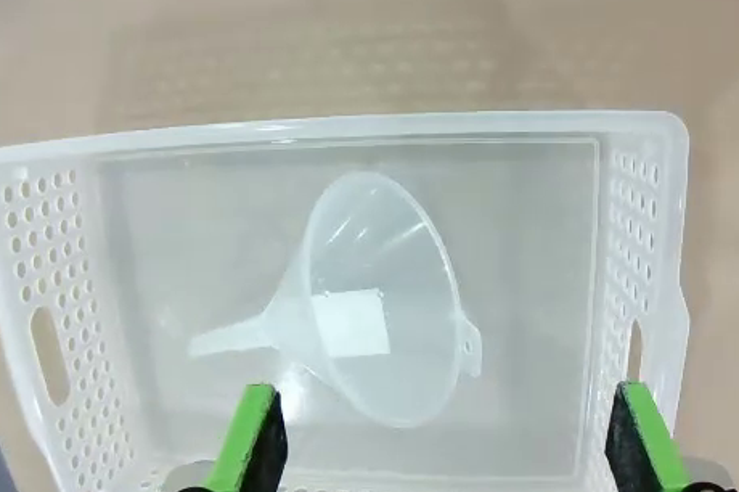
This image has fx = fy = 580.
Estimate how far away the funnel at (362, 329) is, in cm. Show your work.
Actual span ≈ 10.5 cm
Edges: (289, 264), (444, 402)
Span in the image = sqrt((444 - 289)^2 + (402 - 264)^2) = 208 px
Depth = focal length * actual span / span in the image = 580 * 10.5 / 208 = 29.3 cm
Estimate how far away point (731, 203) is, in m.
0.252
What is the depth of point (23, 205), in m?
0.228
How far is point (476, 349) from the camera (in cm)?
28.3
